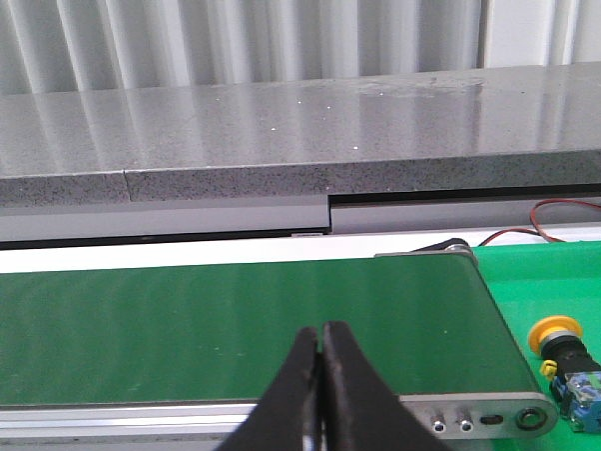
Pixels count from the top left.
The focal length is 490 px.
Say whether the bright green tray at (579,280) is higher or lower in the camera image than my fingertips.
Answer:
Higher.
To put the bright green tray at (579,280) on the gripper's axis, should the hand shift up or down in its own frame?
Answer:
Down.
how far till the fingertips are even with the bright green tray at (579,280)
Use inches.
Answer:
12.7 inches.
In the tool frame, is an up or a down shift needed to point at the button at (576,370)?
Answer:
Down.
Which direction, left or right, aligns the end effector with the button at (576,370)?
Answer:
Right.
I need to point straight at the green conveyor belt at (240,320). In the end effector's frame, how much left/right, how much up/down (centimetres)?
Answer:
5.6 centimetres to the left, then 10.4 centimetres down.
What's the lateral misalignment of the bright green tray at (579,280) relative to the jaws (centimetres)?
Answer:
24.1 centimetres to the right.
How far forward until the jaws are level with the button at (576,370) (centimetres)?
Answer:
17.4 centimetres.
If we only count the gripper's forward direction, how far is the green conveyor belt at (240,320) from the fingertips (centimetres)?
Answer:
19.1 centimetres.
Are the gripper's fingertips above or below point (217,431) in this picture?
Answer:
Above.
